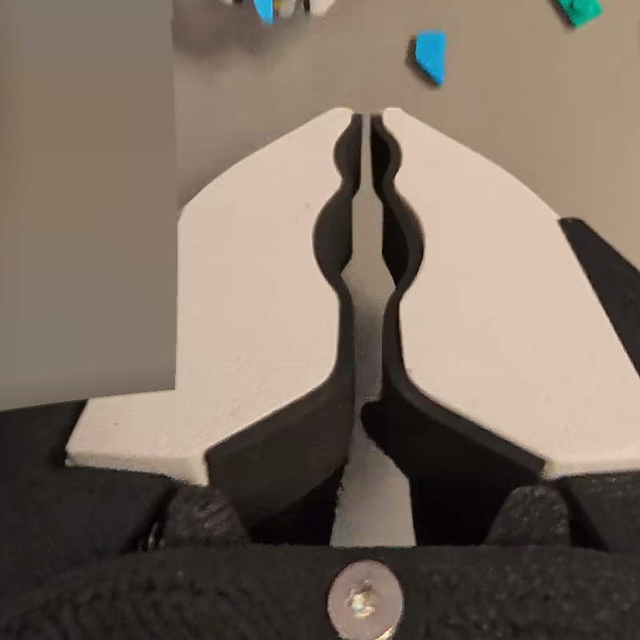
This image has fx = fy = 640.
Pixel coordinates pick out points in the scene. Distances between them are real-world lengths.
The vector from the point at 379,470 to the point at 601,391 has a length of 11 centimeters.
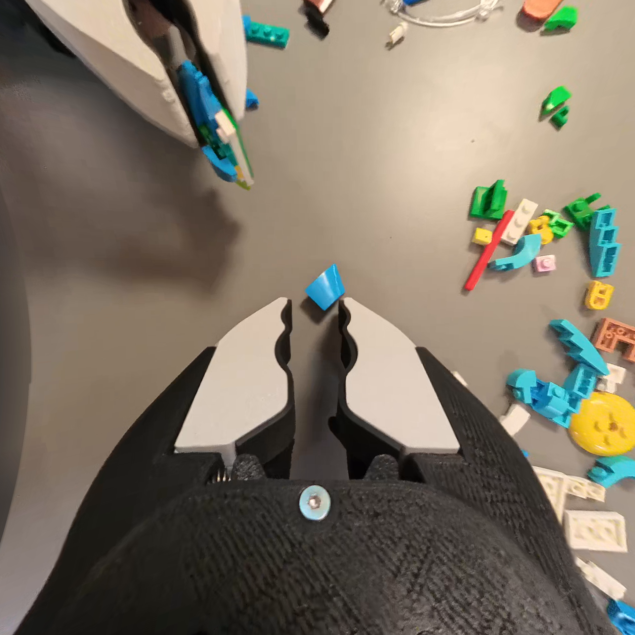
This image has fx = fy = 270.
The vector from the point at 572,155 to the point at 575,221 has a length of 4 centimeters.
